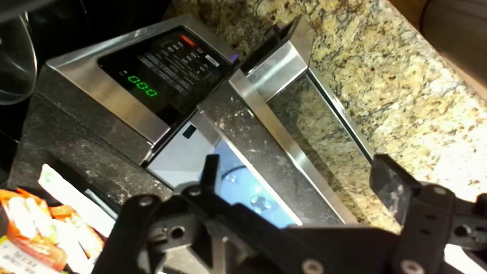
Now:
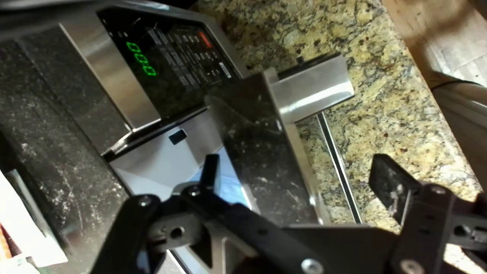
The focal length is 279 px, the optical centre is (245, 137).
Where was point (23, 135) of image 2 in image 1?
[85, 165]
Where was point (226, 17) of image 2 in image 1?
[200, 7]
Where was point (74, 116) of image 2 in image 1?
[113, 145]
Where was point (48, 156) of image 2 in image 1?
[106, 175]
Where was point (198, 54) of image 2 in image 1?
[185, 58]
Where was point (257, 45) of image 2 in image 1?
[235, 24]
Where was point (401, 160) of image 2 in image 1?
[392, 87]
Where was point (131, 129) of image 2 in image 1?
[152, 143]
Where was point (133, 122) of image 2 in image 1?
[152, 138]
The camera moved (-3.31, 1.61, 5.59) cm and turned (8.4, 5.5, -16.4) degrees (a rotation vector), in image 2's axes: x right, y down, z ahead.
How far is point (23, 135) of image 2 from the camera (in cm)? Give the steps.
Same point in image 1: (85, 165)
Lens distortion: small
With the camera's turn undone = (85, 165) rotated by (-8.4, -5.5, 16.4) degrees = (37, 155)
Parallax in y = 155 − 135 = 20 px
Pixels from centre = 155 − 137 = 18 px
Depth = (focal length × move down − pixels from centre × move ahead) ÷ parallax = (279 × 1.61 − 18 × 5.59) ÷ 20 = (449.19 − 100.62) ÷ 20 = 348.57 ÷ 20 = 17.4 cm
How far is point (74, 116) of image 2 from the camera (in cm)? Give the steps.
Same point in image 1: (113, 145)
Lens distortion: small
With the camera's turn undone = (113, 145) rotated by (-8.4, -5.5, 16.4) degrees = (75, 143)
Parallax in y = 143 − 116 = 27 px
Pixels from centre = 143 − 137 = 6 px
Depth = (focal length × move down − pixels from centre × move ahead) ÷ parallax = (279 × 1.61 − 6 × 5.59) ÷ 27 = (449.19 − 33.54) ÷ 27 = 415.65 ÷ 27 = 15.4 cm
